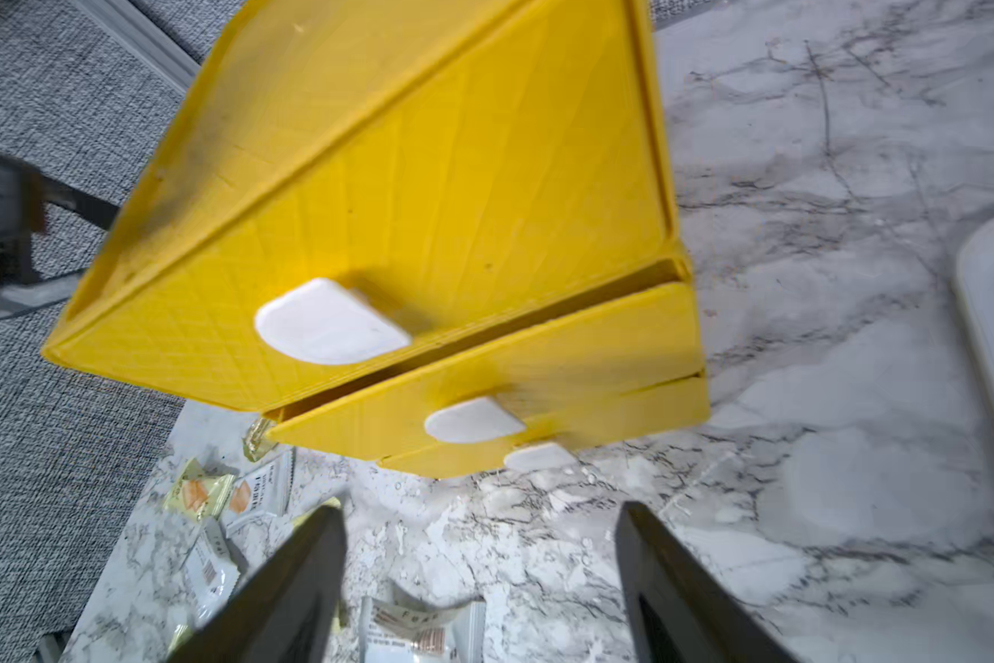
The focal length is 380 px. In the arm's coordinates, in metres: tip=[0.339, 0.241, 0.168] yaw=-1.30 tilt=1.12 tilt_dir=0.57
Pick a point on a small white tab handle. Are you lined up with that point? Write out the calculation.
Small white tab handle: at (476, 420)
Spot straight below the gripper: (627, 557)
Gap right in the image ≈ -0.028 m
Gap up in the image ≈ 0.043 m
Image right, in the arm's axes = (cos(yaw), sin(yaw)) = (cos(-1.30), sin(-1.30)) = (0.267, -0.964)
Image up, in the arm's axes = (-sin(yaw), cos(yaw)) = (0.964, 0.267)
Move = gap right × image right + gap up × image up = -0.028 × (0.267, -0.964) + 0.043 × (0.964, 0.267) = (0.034, 0.038) m
New position = tip + move = (0.339, 0.241) + (0.034, 0.038) = (0.373, 0.279) m
Distance to move = √(0.034² + 0.038²) = 0.051 m
Lined up (within 0.02 m)? 0.051 ≥ 0.02, so no
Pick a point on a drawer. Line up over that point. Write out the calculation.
Drawer: at (627, 345)
Spot straight below the gripper: (627, 557)
Gap right in the image ≈ 0.039 m
Gap up in the image ≈ 0.055 m
Image right, in the arm's axes = (cos(yaw), sin(yaw)) = (cos(-1.30), sin(-1.30)) = (0.267, -0.964)
Image up, in the arm's axes = (-sin(yaw), cos(yaw)) = (0.964, 0.267)
Move = gap right × image right + gap up × image up = 0.039 × (0.267, -0.964) + 0.055 × (0.964, 0.267) = (0.063, -0.023) m
New position = tip + move = (0.339, 0.241) + (0.063, -0.023) = (0.402, 0.218) m
Distance to move = √(0.063² + (-0.023)²) = 0.067 m
Lined up before the move (within 0.02 m)? 0.067 ≥ 0.02, so no
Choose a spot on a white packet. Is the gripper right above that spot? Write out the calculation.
White packet: at (404, 636)
Spot straight below the gripper: (627, 557)
Gap right in the image ≈ -0.134 m
Gap up in the image ≈ -0.038 m
Image right, in the arm's axes = (cos(yaw), sin(yaw)) = (cos(-1.30), sin(-1.30)) = (0.267, -0.964)
Image up, in the arm's axes = (-sin(yaw), cos(yaw)) = (0.964, 0.267)
Move = gap right × image right + gap up × image up = -0.134 × (0.267, -0.964) + (-0.038) × (0.964, 0.267) = (-0.072, 0.119) m
New position = tip + move = (0.339, 0.241) + (-0.072, 0.119) = (0.267, 0.360) m
Distance to move = √((-0.072)² + 0.119²) = 0.139 m
Lined up (within 0.02 m)? 0.139 ≥ 0.02, so no
